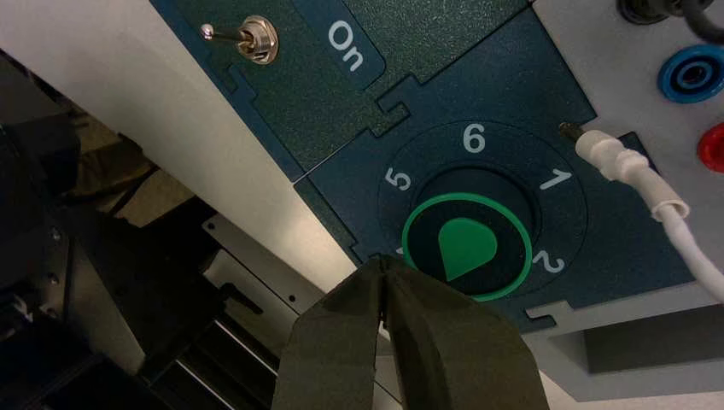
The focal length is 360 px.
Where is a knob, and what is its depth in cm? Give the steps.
Position in the image: (466, 248)
Endpoints: (417, 201), (531, 257)
Size in pixels = √((531 - 417)² + (257 - 201)²) = 127 px
Actual size ≈ 3.8 cm
Depth = focal length · actual size / size in pixels = 360 · 3.8 / 127 = 10.8 cm
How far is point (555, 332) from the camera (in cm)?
14.1
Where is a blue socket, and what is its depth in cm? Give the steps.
Position in the image: (691, 74)
Endpoints: (690, 46), (690, 103)
Size in pixels = 103 - 46 = 57 px
Actual size ≈ 1.4 cm
Depth = focal length · actual size / size in pixels = 360 · 1.4 / 57 = 8.8 cm
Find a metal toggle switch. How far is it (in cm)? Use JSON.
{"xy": [255, 41], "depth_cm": 12.8}
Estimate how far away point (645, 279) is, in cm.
11.8
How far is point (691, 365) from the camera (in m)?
0.125
